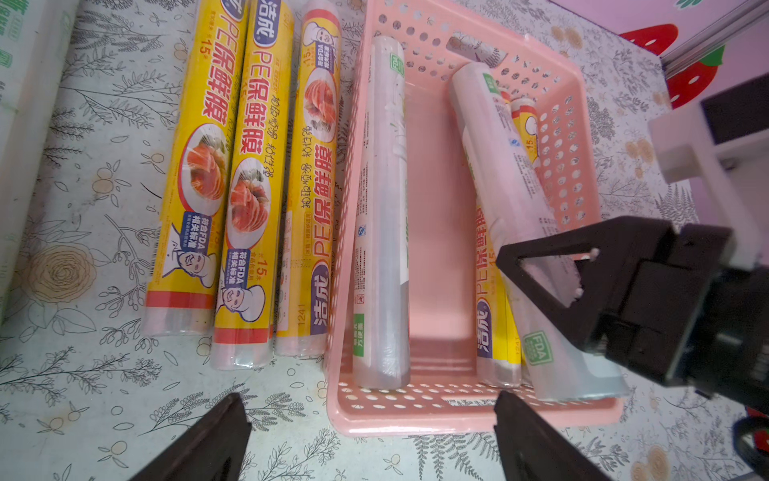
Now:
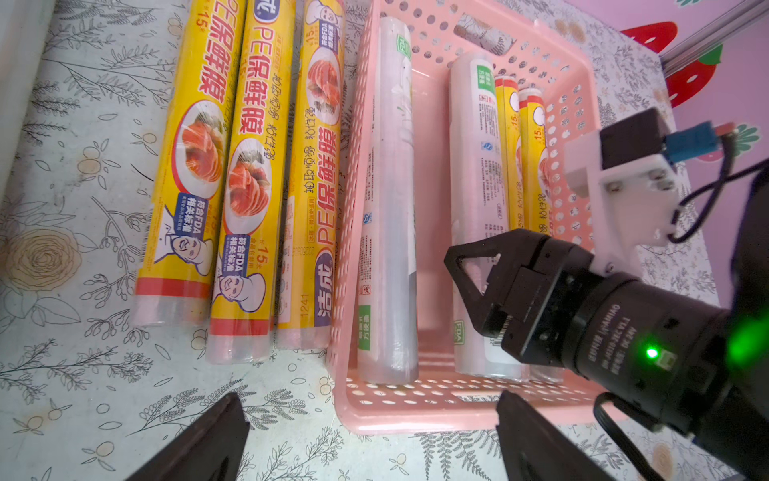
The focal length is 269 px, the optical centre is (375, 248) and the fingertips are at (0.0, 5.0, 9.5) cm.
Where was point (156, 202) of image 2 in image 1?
[164, 220]
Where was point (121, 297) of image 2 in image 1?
[133, 307]
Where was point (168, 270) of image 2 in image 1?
[175, 283]
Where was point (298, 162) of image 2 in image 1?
[296, 178]
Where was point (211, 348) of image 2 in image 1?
[215, 355]
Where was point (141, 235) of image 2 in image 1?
[150, 250]
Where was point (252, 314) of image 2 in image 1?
[252, 323]
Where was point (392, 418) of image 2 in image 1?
[381, 421]
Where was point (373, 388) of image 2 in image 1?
[366, 392]
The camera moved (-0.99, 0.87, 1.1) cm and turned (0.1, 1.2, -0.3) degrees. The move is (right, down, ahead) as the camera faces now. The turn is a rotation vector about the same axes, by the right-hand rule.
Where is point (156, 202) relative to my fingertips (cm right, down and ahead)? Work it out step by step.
In image 1: (164, 220)
Lens distortion: small, but non-square pixels can throw off triangulation
Depth by eye ≈ 17.0 cm
Right of the camera = (x - centre x) * depth / focal length = (156 - 375) * 17.0 / 269 = -13.8 cm
Down from the camera = (y - centre y) * depth / focal length = (202 - 248) * 17.0 / 269 = -2.9 cm
From the fingertips = (right, down, depth) - fingertips = (-13.8, -2.9, 17.0) - (0.0, 5.0, 9.5) = (-13.8, -7.9, 7.5) cm
Between the fingers? no
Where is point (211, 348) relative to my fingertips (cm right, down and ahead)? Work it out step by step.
In image 1: (215, 355)
Lens distortion: small
Without the rotation = (215, 355) rotated by (-0.1, -1.2, 0.3) degrees = (207, 356)
Disparity in y = 356 - 348 = 8 px, too small to triangulate
Depth by eye ≈ 16.8 cm
Right of the camera ≈ -10.2 cm
Down from the camera ≈ 5.8 cm
From the fingertips = (right, down, depth) - fingertips = (-10.2, 5.8, 16.8) - (0.0, 5.0, 9.5) = (-10.2, 0.8, 7.3) cm
Between the fingers? no
